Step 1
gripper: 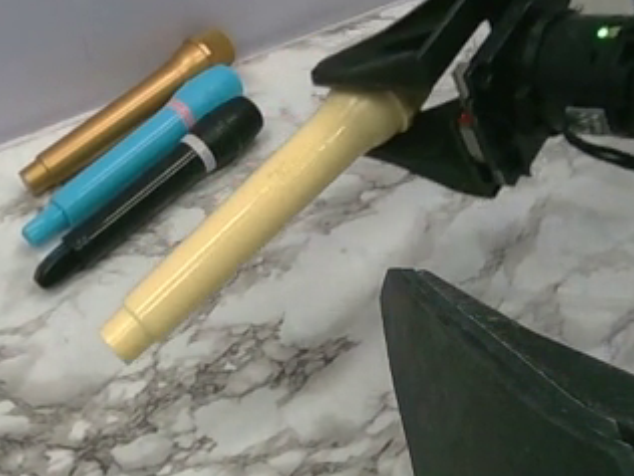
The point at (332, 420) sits 533mm from the camera.
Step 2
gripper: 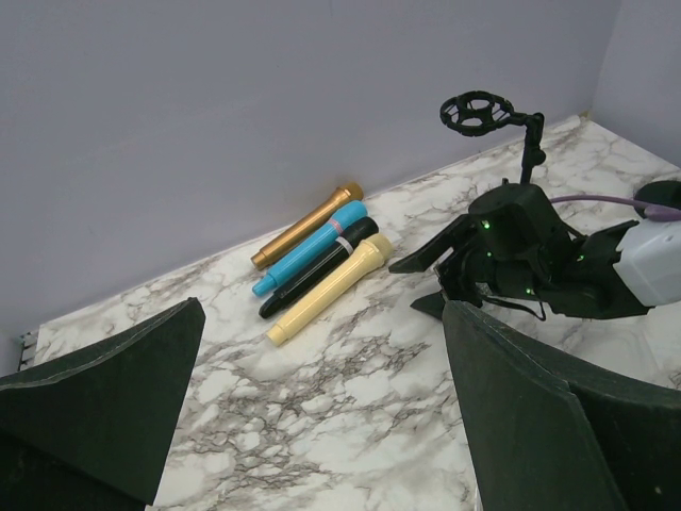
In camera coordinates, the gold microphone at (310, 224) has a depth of 707mm.
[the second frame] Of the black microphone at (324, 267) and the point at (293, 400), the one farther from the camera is the black microphone at (324, 267).
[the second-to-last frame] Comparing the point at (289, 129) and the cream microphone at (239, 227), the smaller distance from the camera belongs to the cream microphone at (239, 227).
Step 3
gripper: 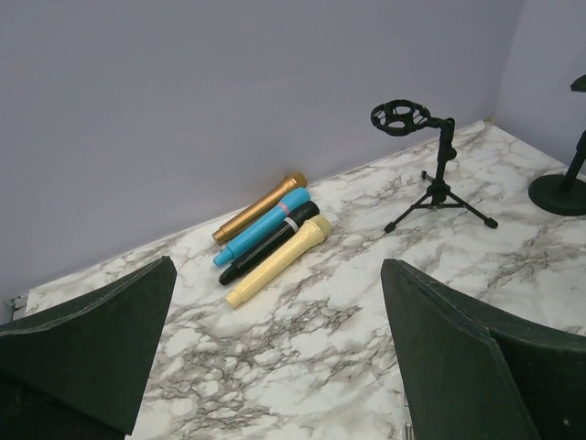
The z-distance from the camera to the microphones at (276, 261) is 624mm.
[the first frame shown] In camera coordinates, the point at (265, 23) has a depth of 762mm.
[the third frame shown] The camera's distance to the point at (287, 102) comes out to 678mm.
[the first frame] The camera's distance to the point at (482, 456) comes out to 108mm.
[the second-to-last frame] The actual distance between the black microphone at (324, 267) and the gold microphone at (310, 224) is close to 103mm.
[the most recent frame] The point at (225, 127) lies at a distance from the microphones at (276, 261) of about 263mm.
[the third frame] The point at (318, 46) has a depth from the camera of 635mm.
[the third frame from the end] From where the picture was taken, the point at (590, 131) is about 381mm away.
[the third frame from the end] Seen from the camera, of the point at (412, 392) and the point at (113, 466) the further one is the point at (113, 466).
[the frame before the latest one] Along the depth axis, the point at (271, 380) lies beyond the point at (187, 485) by 77mm.
